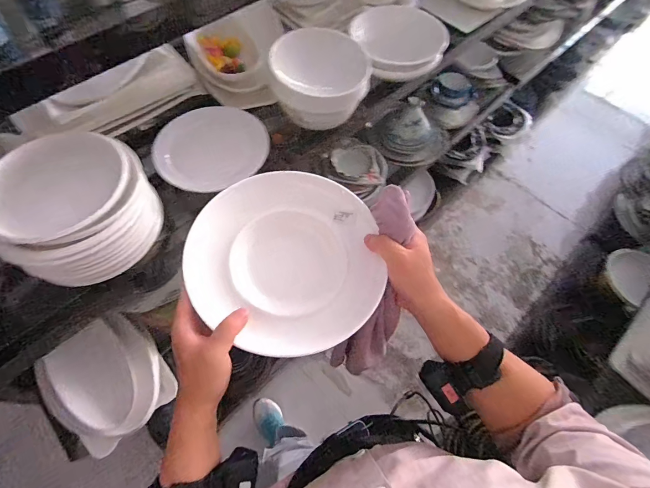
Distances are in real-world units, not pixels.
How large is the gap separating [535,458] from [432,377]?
12.4cm

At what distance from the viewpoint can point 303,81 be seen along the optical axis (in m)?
0.736

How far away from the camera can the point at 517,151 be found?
2044 mm

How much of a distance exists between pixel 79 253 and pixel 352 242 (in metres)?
0.462

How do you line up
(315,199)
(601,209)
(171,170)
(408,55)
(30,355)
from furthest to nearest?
(601,209), (30,355), (408,55), (171,170), (315,199)

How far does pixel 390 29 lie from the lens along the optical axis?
1047mm

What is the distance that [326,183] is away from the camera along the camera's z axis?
47.6cm

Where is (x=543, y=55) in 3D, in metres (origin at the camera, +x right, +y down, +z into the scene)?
(1.127, -0.973, 1.720)

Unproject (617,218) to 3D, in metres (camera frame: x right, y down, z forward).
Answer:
(1.570, -0.135, 1.788)

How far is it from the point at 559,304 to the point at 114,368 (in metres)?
1.818

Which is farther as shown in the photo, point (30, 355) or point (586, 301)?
point (586, 301)

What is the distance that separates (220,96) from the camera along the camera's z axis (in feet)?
2.767

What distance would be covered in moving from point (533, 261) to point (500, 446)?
1.631 m

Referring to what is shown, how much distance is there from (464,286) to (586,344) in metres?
0.540

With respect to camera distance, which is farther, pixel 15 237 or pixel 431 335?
pixel 15 237

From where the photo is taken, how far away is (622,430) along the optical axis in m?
0.833

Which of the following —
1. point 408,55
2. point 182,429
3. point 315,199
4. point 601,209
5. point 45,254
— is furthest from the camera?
point 601,209

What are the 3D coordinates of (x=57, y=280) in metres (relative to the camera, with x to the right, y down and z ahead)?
(-0.452, 0.061, 0.562)

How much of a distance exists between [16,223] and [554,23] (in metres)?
2.215

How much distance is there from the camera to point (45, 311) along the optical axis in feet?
3.827

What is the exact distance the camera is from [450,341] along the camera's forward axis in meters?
0.408

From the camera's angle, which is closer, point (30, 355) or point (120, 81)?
point (120, 81)

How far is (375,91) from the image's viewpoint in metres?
1.132
